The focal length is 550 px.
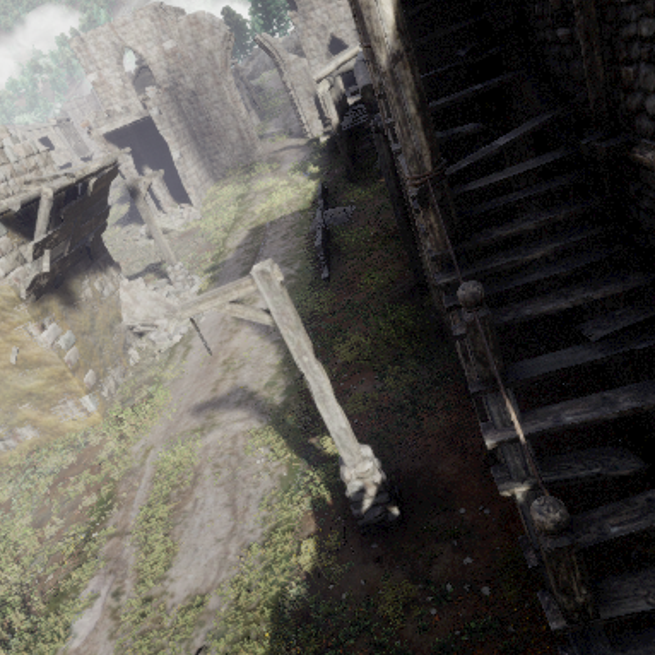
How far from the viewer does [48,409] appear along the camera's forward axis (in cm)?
1581

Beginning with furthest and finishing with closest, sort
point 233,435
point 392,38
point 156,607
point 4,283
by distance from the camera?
point 4,283 > point 233,435 > point 156,607 > point 392,38

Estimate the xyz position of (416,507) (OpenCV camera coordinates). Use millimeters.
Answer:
(1517, 2975, 9280)

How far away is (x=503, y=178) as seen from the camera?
6729mm

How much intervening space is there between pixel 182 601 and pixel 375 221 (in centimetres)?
1484

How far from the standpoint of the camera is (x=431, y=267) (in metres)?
9.45

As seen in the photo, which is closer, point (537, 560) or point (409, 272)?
point (537, 560)

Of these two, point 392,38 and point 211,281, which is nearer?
point 392,38

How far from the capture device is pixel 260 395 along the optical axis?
1378 cm

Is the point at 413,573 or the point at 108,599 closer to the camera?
the point at 413,573

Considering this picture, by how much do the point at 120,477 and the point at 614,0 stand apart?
43.2ft

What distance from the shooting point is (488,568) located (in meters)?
7.85

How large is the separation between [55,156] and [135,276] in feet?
60.5

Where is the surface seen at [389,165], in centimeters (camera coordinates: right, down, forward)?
(159, -415, 1358)

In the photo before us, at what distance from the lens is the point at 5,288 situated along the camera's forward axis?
559 inches

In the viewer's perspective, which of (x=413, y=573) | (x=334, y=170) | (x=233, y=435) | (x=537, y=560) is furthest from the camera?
(x=334, y=170)

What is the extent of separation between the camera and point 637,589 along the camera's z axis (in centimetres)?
485

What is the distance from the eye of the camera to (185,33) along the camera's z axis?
33.0m

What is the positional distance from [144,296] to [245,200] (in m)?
11.4

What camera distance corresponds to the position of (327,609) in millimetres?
8262

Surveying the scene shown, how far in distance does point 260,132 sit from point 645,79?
40902 mm

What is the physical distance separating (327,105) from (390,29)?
19490 millimetres

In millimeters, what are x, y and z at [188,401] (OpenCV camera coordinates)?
(-3649, 1907, 14978)
